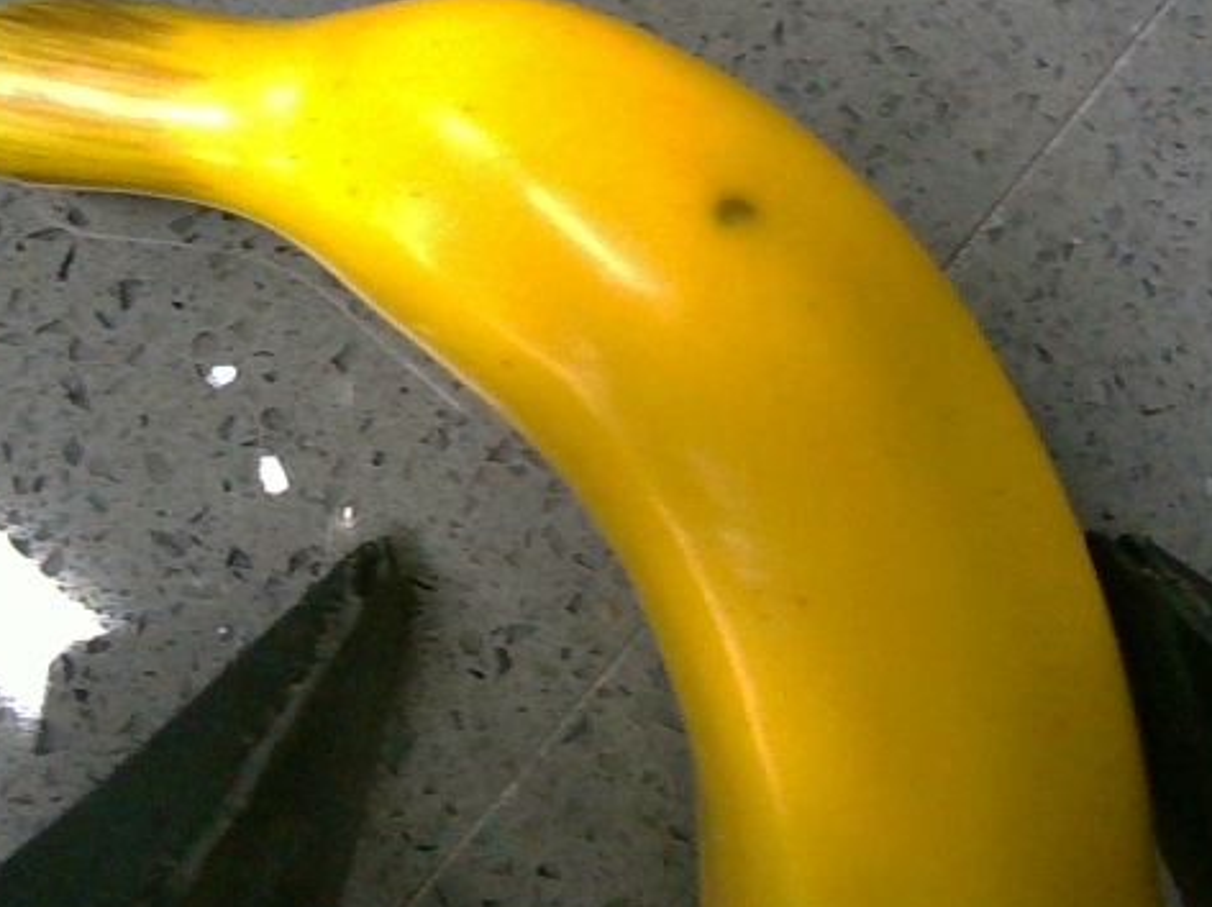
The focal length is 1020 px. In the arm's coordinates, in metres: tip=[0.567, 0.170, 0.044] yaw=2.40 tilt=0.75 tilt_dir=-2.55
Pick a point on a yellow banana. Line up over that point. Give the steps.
Yellow banana: pixel (790, 431)
Where the gripper would land: (703, 564)
Offset right in the picture ≈ -0.002 m
Offset up in the picture ≈ 0.010 m
Picture right, in the arm's axes = (cos(yaw), sin(yaw)) = (cos(2.40), sin(2.40)) = (-0.737, 0.675)
Picture up, in the arm's axes = (-sin(yaw), cos(yaw)) = (-0.675, -0.737)
Move = offset right × picture right + offset up × picture up = -0.002 × (-0.737, 0.675) + 0.010 × (-0.675, -0.737) = (-0.005, -0.009) m
Goal = tip + move = (0.567, 0.170) + (-0.005, -0.009) = (0.562, 0.161) m
Distance to move = √((-0.005)² + (-0.009)²) = 0.010 m
Already lined up (within 0.02 m)? 0.010 < 0.02, so yes
